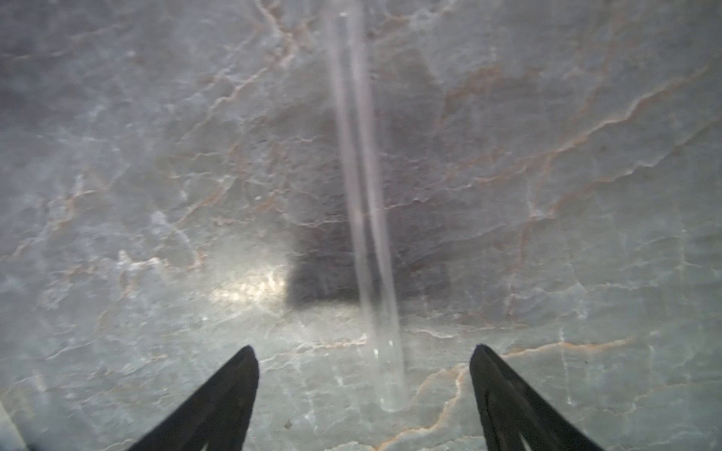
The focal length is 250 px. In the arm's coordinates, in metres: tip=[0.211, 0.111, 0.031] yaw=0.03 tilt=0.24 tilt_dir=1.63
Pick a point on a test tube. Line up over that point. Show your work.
Test tube: at (361, 195)
Going straight down, the gripper lands at: (364, 324)
Gap right in the image ≈ -0.002 m
Gap up in the image ≈ 0.057 m
Image right, in the arm's axes = (cos(yaw), sin(yaw)) = (cos(0.03), sin(0.03)) = (1.000, 0.030)
Image up, in the arm's axes = (-sin(yaw), cos(yaw)) = (-0.030, 1.000)
Move = gap right × image right + gap up × image up = -0.002 × (1.000, 0.030) + 0.057 × (-0.030, 1.000) = (-0.004, 0.057) m
Goal = tip + move = (0.211, 0.111) + (-0.004, 0.057) = (0.207, 0.168) m
Distance to move = √((-0.004)² + 0.057²) = 0.057 m
Lined up to begin with (within 0.02 m)? 0.057 ≥ 0.02, so no
